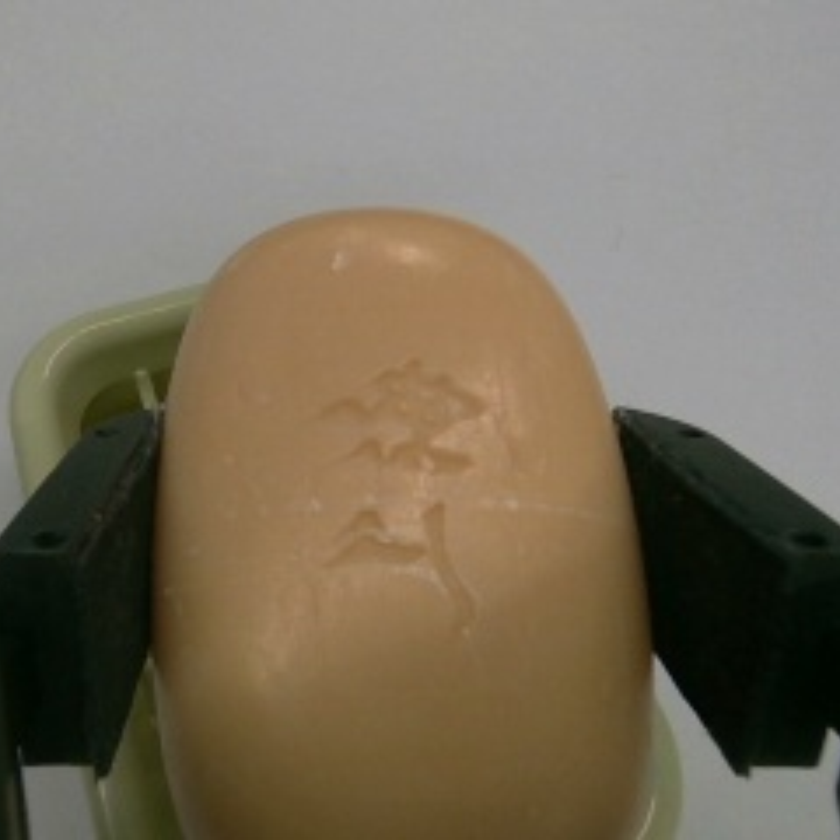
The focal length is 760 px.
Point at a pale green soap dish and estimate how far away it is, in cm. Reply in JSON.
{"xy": [92, 372], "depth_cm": 14.6}
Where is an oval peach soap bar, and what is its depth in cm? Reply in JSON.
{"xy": [404, 607], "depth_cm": 7.0}
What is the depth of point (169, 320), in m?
0.149
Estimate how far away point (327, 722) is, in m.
0.068
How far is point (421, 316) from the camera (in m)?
0.085
